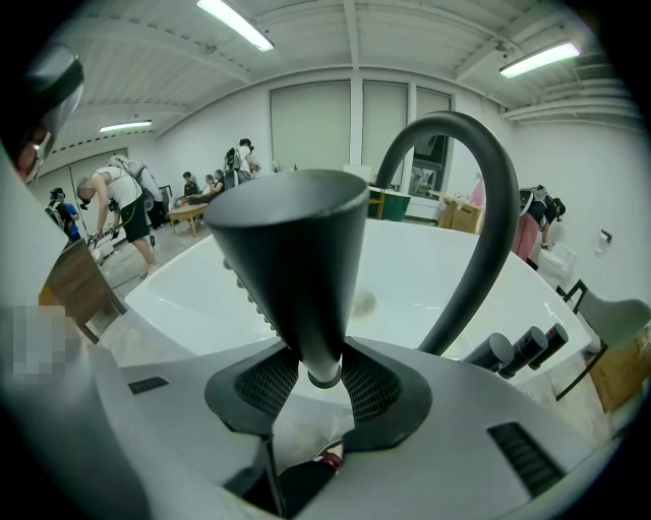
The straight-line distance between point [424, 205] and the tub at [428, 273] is 8.0 ft.
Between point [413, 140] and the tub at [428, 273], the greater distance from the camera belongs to the tub at [428, 273].
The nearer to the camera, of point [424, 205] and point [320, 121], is point [320, 121].
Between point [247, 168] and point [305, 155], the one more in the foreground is point [247, 168].
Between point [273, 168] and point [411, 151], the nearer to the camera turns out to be point [411, 151].
